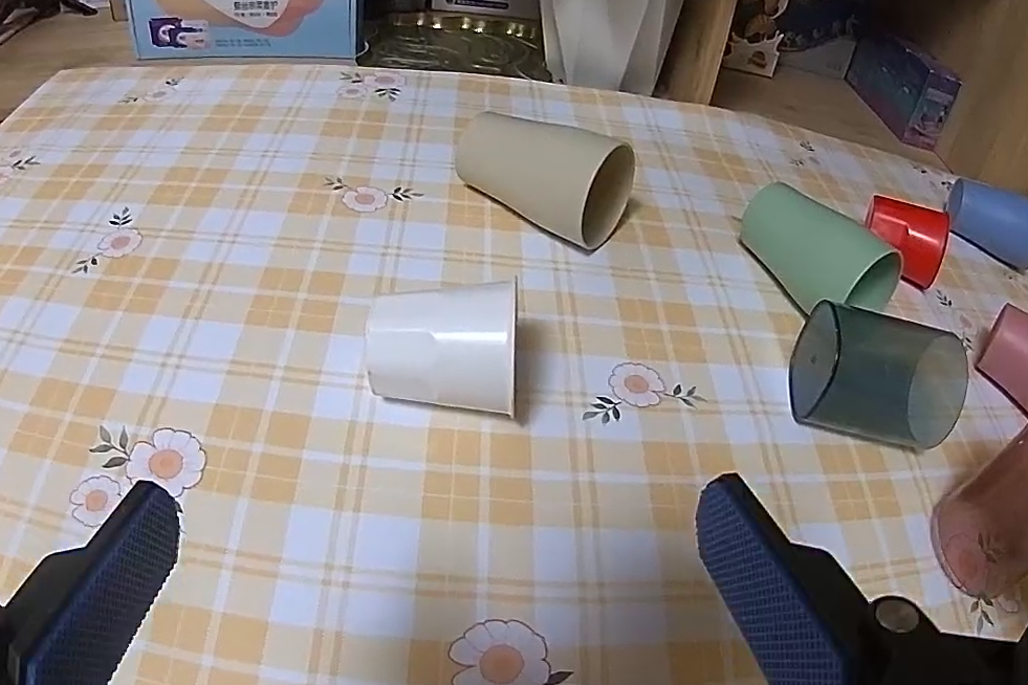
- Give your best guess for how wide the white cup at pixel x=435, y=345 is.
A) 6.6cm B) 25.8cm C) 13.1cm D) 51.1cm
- A)
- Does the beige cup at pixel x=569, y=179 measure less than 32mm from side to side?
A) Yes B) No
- B)
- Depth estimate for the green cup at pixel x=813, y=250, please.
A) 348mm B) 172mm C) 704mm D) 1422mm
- A)
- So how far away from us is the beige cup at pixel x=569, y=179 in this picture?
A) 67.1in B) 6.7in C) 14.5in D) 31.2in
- C)
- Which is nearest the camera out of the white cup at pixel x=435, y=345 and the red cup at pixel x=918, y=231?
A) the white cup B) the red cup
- A)
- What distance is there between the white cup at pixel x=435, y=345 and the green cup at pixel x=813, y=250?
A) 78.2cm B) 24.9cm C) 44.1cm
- B)
